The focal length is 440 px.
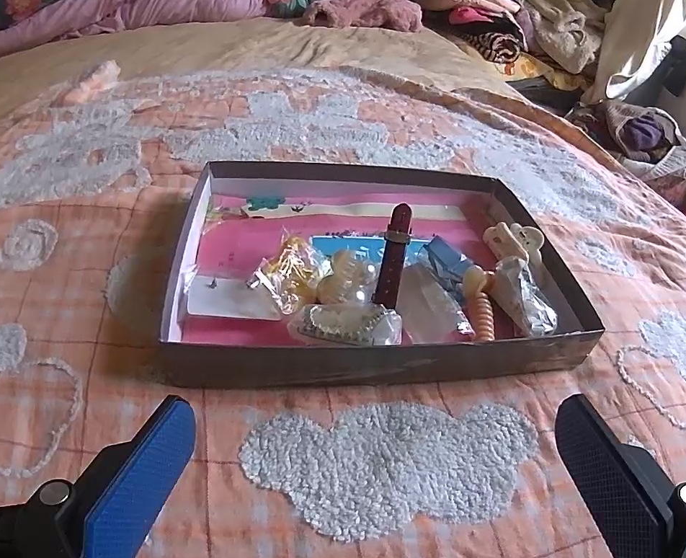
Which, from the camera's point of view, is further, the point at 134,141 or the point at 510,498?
the point at 134,141

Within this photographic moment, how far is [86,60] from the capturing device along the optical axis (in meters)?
0.86

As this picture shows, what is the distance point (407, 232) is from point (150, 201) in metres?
0.26

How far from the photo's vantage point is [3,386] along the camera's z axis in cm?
22.6

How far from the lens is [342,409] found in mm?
262

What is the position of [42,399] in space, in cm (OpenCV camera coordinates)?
(-19.1, 7.5, 22.7)

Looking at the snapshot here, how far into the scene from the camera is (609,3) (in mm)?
1477

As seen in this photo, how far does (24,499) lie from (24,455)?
2.9 cm

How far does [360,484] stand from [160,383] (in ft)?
0.44

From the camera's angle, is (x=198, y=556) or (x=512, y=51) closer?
(x=198, y=556)

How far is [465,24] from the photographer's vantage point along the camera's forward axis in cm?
147.5

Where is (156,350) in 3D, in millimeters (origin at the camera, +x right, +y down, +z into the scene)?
(-123, 46, 272)

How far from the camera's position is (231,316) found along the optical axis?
0.941 feet

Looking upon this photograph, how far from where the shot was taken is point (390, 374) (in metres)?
0.27

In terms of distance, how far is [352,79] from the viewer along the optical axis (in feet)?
2.57

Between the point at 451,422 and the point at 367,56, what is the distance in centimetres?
96.5

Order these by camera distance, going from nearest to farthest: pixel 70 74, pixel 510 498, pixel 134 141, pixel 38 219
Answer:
pixel 510 498 → pixel 38 219 → pixel 134 141 → pixel 70 74

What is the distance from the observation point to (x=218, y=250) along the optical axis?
352mm

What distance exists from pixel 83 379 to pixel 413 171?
34.7 cm

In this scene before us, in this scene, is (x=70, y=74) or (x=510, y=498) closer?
(x=510, y=498)

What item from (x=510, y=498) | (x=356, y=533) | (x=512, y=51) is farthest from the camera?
(x=512, y=51)

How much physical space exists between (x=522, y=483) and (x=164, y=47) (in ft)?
3.79

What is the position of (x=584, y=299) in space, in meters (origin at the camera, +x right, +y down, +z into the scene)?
(0.186, 0.016, 0.307)
